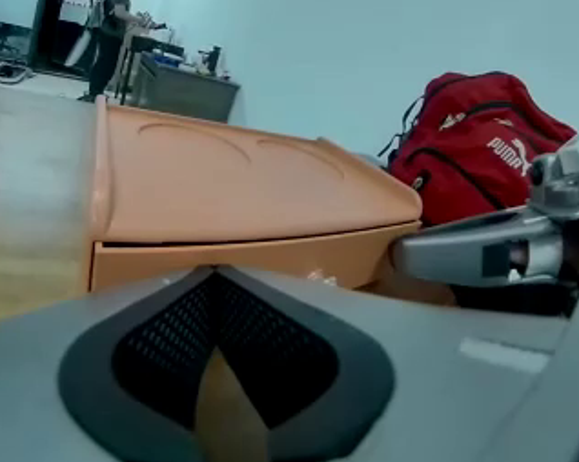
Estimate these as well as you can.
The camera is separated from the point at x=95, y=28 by 150.3 cm.
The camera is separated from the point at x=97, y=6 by 142.3 cm.
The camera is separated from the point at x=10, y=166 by 15.2 cm.
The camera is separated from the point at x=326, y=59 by 89.5 cm.
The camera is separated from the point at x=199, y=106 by 126.8 cm.
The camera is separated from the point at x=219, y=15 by 143.3 cm.
